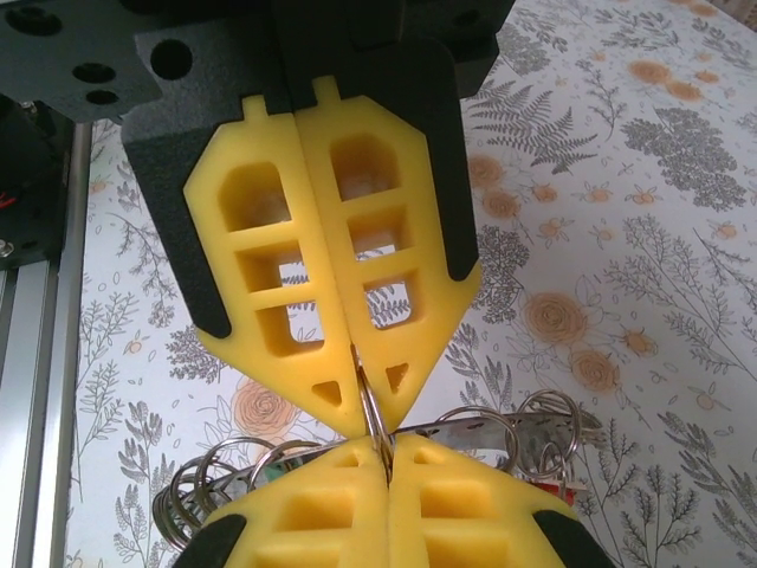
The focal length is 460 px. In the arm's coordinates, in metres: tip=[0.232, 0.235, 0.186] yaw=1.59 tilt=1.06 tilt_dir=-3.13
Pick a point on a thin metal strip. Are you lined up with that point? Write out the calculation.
Thin metal strip: at (64, 363)
Where the gripper would land if lowered vertically: (385, 551)
Error right in the image: about -0.207 m
Error up in the image: about 0.110 m
Image right, in the arm's axes = (cos(yaw), sin(yaw)) = (cos(1.59), sin(1.59)) = (-0.019, 1.000)
Image up, in the arm's axes = (-sin(yaw), cos(yaw)) = (-1.000, -0.019)
Move = error right * image right + error up * image up = -0.207 * (-0.019, 1.000) + 0.110 * (-1.000, -0.019) = (-0.106, -0.209) m
Target = tip + move = (0.232, 0.235) + (-0.106, -0.209) = (0.126, 0.026) m
Length of the move = sqrt((-0.106)^2 + (-0.209)^2) = 0.234 m
Lined up (within 0.02 m)? 0.234 >= 0.02, so no
